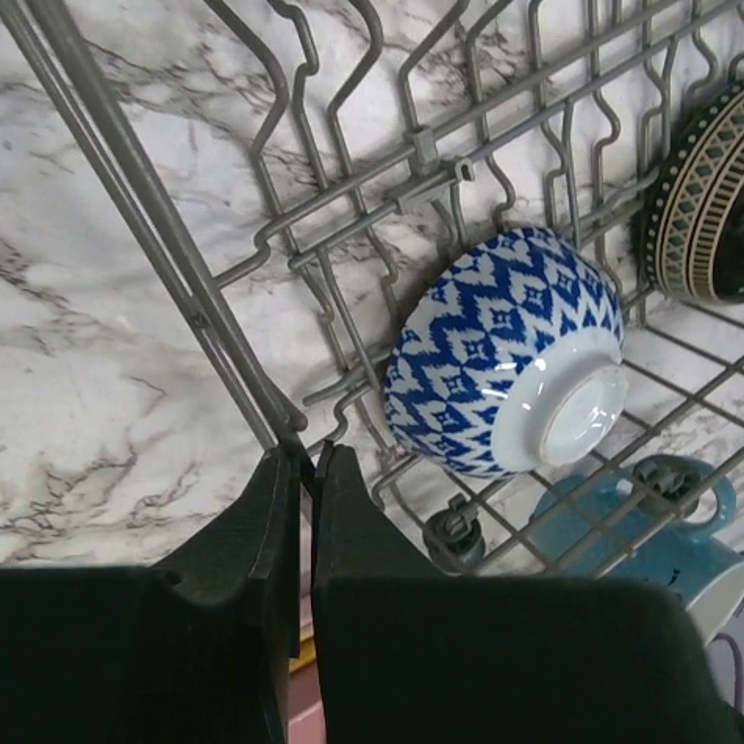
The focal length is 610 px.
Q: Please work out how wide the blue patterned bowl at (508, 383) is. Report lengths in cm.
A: I'd put it at 10.2 cm.
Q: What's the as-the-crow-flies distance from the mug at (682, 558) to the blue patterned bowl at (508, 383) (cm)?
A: I'd say 17.3 cm.
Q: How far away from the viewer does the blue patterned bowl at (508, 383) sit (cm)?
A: It's 22.7 cm away.
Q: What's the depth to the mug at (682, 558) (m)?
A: About 0.317 m.
